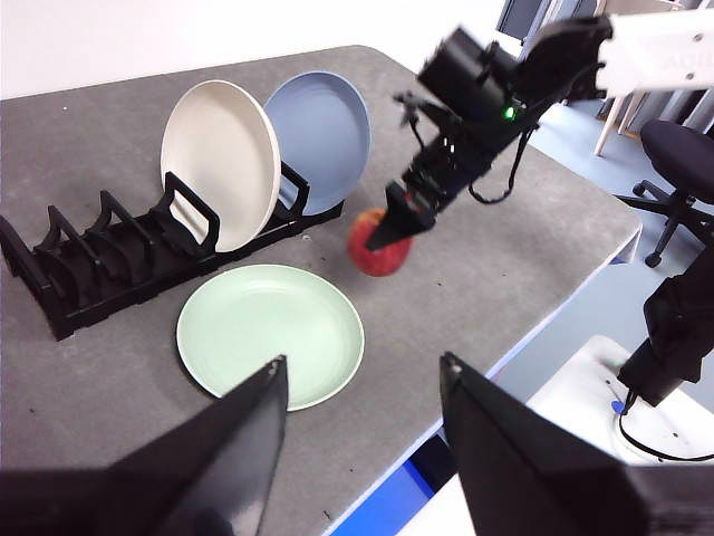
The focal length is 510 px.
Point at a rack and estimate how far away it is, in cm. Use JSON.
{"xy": [83, 278], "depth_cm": 55.6}
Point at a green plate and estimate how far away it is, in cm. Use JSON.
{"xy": [257, 313], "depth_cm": 58.9}
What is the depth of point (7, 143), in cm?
70.8
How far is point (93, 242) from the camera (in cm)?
60.0
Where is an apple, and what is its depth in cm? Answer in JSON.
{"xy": [377, 262], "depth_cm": 58.8}
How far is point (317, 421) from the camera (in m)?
0.517
